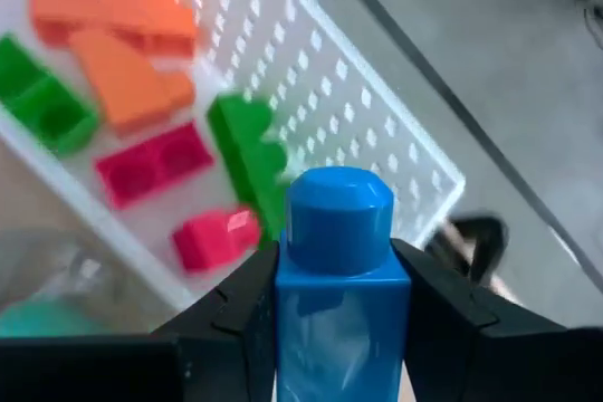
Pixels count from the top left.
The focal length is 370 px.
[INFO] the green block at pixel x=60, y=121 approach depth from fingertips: 11.8 centimeters.
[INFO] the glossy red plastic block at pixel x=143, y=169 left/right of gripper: Left.
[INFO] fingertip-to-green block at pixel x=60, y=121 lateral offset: Left 15.5 centimeters.
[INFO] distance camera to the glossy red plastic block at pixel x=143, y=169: 21.4 centimeters.
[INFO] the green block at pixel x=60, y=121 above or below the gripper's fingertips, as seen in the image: Above.
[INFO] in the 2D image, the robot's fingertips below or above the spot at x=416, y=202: Below.
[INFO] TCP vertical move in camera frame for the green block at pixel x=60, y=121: Up.
